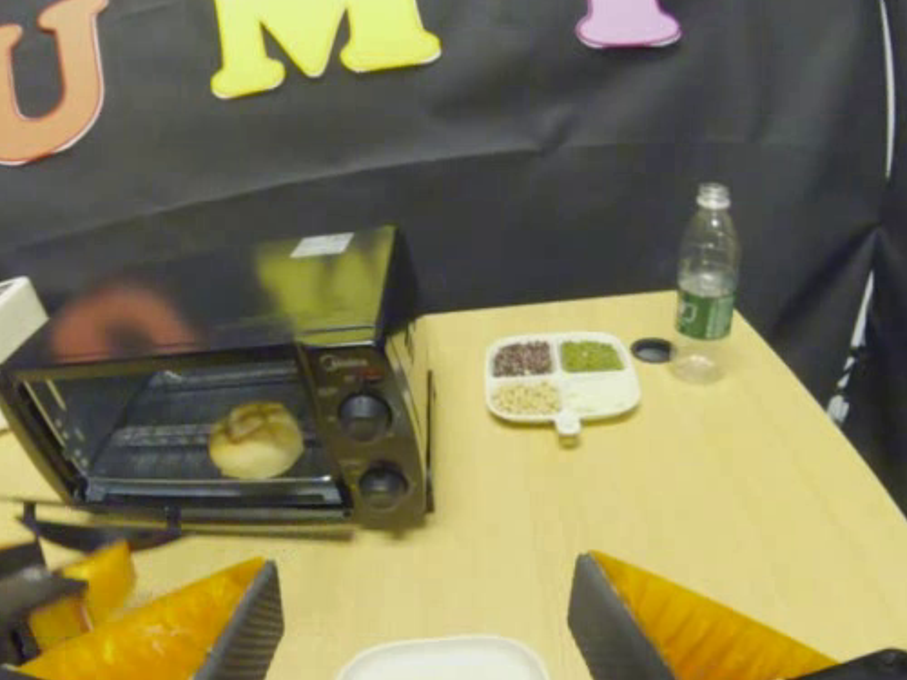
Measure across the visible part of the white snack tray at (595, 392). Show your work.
Real size ≈ 15.6 cm
Edge pixels: (483, 389), (637, 379)
Size in pixels = sqrt((637 - 483)^2 + (389 - 379)^2) = 154 px
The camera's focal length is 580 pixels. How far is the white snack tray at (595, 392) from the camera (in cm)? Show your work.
Depth = focal length * real size / size in pixels = 580 * 15.6 / 154 = 58.8 cm
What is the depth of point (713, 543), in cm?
37.7
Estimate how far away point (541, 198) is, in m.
0.872
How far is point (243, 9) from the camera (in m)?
0.749
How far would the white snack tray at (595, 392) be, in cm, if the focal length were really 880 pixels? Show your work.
Depth = focal length * real size / size in pixels = 880 * 15.6 / 154 = 89.1 cm
